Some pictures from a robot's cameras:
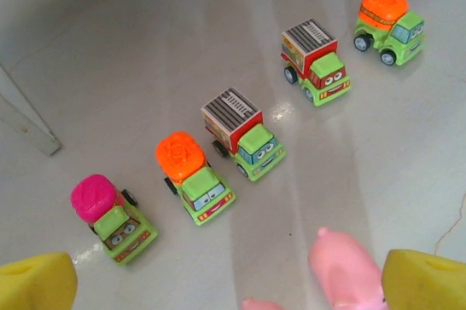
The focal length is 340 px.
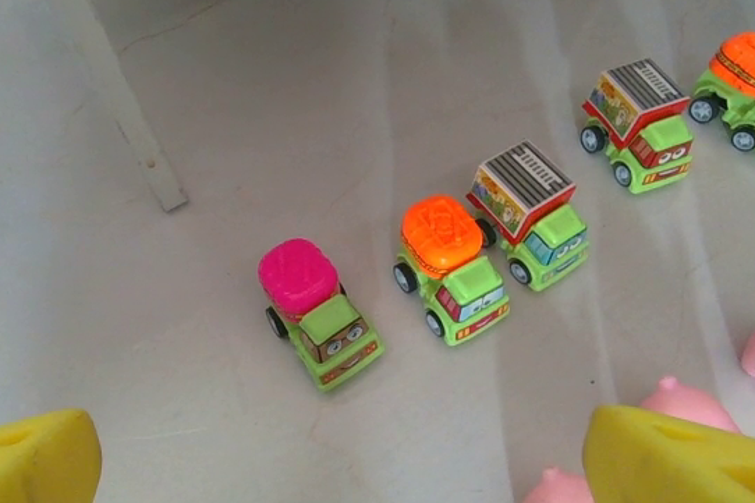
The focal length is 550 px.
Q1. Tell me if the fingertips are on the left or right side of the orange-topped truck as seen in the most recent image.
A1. Left.

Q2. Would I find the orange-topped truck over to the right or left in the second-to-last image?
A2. Right.

